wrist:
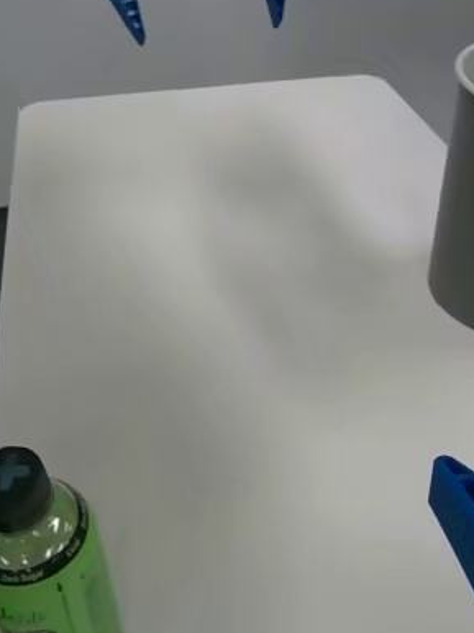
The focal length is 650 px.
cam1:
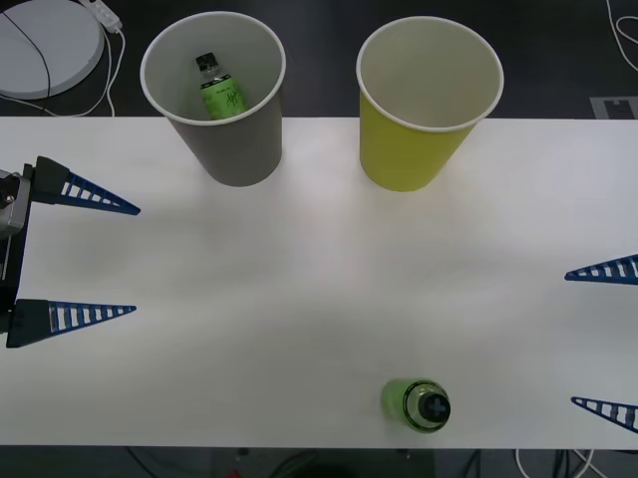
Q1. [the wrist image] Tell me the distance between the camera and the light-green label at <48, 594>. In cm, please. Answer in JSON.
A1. {"answer_cm": 28.3}

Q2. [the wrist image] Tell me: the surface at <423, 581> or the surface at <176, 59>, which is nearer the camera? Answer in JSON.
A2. {"answer": "surface at <423, 581>"}

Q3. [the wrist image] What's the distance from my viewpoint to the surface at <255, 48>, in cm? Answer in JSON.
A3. {"answer_cm": 185.7}

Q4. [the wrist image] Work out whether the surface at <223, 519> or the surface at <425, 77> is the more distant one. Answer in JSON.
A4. {"answer": "surface at <425, 77>"}

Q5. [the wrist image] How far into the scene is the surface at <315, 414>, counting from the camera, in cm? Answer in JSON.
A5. {"answer_cm": 56.0}

